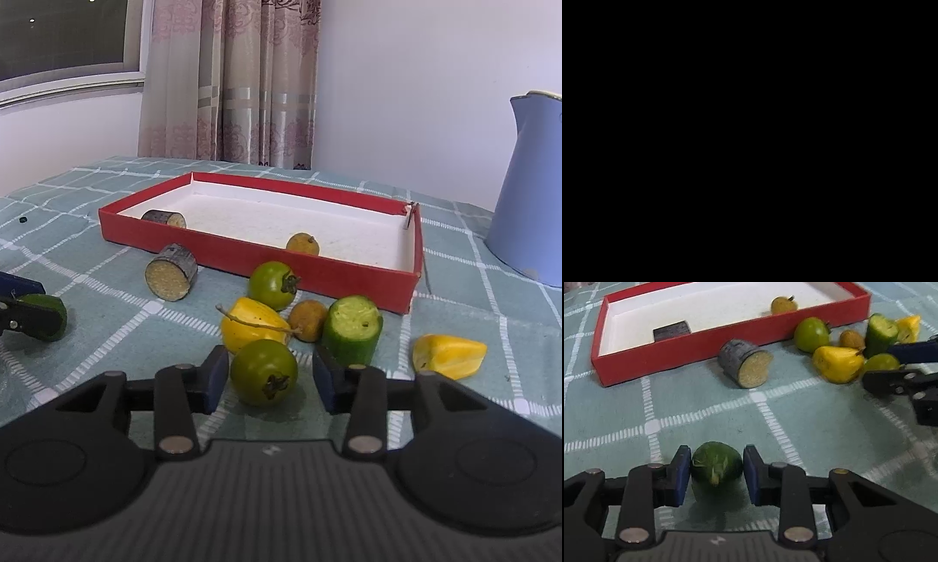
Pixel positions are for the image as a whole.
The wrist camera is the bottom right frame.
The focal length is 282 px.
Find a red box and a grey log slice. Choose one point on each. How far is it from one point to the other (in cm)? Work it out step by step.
Red box: at (695, 349), depth ≈ 26.2 cm
Grey log slice: at (671, 331), depth ≈ 25.6 cm
Difference in the image plane ≈ 2.7 cm
Depth difference = 26.2 − 25.6 = 0.6 cm
Total distance = √(difference in the image plane² + depth difference²) = √(2.7² + 0.6²) = 2.8 cm
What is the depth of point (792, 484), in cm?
8.6
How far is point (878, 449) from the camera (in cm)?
17.3
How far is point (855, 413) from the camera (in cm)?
20.2
